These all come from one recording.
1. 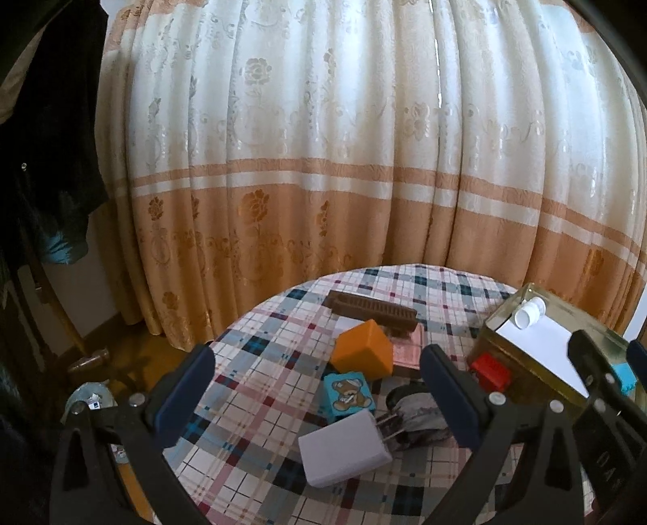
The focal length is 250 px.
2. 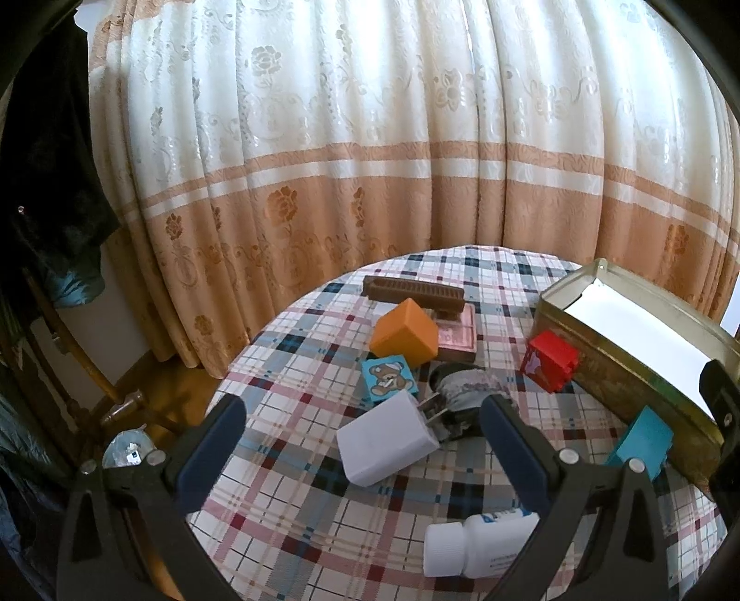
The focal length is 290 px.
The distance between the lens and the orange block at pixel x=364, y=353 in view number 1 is 7.4 inches.
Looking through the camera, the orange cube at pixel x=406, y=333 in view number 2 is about 7.9 inches away.
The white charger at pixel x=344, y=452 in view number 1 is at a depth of 4.8 inches.
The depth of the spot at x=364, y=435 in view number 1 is 4.9 inches.
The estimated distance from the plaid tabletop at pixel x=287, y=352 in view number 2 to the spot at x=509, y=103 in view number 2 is 19.1 inches.
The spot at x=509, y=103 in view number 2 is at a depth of 12.2 inches.
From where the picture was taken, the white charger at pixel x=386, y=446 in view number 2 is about 5.5 inches away.
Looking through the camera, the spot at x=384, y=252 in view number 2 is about 24.1 inches away.
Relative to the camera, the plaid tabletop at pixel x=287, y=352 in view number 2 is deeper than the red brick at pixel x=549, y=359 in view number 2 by 2.7 inches.
